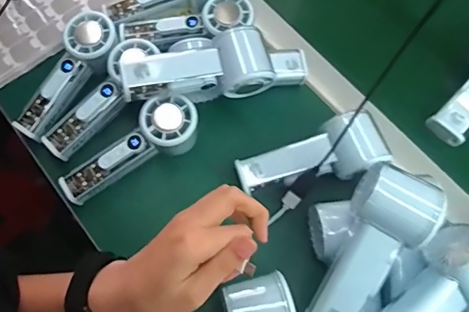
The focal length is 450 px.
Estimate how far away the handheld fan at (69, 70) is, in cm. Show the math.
Edges: (103, 13), (34, 141)
Real size ≈ 15.9 cm
Apparent size = √((103 - 34)² + (141 - 13)²) = 145 px
Distance = focal length × real size / apparent size = 450 × 15.9 / 145 = 49.3 cm
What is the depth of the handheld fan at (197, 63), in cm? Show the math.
Edges: (126, 97), (267, 52)
Real size ≈ 15.1 cm
Apparent size = √((267 - 126)² + (97 - 52)²) = 148 px
Distance = focal length × real size / apparent size = 450 × 15.1 / 148 = 45.9 cm
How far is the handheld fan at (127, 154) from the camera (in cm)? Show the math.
Edges: (58, 181), (197, 111)
Real size ≈ 16.2 cm
Apparent size = √((197 - 58)² + (181 - 111)²) = 156 px
Distance = focal length × real size / apparent size = 450 × 16.2 / 156 = 46.7 cm
